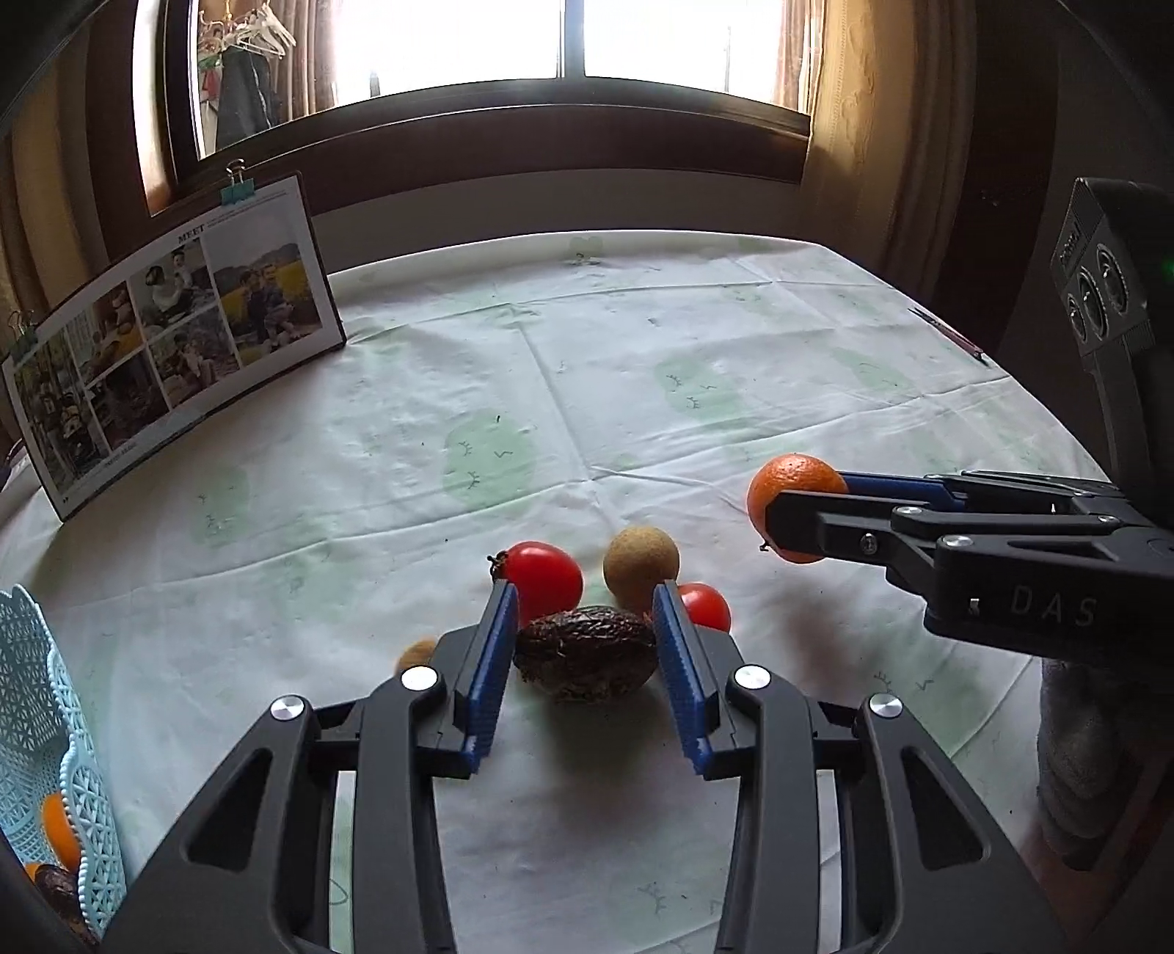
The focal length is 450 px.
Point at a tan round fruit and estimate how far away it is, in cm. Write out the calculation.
Pixel: (642, 558)
Opposite edges: (613, 595), (665, 533)
Span in pixels = sqrt((665 - 613)^2 + (595 - 533)^2) = 81 px
Actual span: about 2.7 cm
Depth = focal length * actual span / span in pixels = 450 * 2.7 / 81 = 15.0 cm
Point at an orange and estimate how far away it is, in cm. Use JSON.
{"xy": [792, 472], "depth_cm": 13.7}
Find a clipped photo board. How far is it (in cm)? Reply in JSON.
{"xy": [226, 303], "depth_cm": 22.0}
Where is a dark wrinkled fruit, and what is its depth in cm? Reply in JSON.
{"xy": [588, 654], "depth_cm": 10.9}
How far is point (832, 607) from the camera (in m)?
0.15
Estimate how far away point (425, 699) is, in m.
0.07
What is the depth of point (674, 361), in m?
0.27
